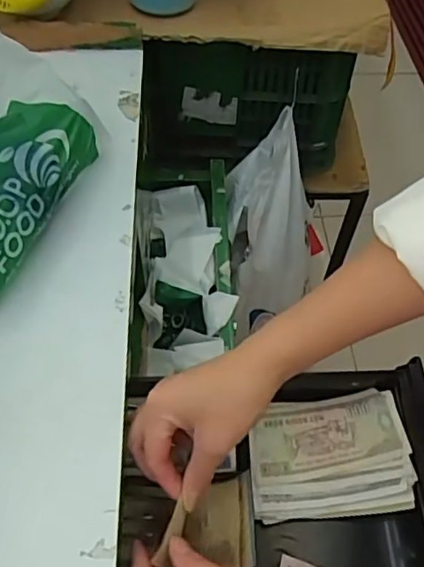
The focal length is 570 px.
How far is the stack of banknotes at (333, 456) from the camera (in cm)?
46.9
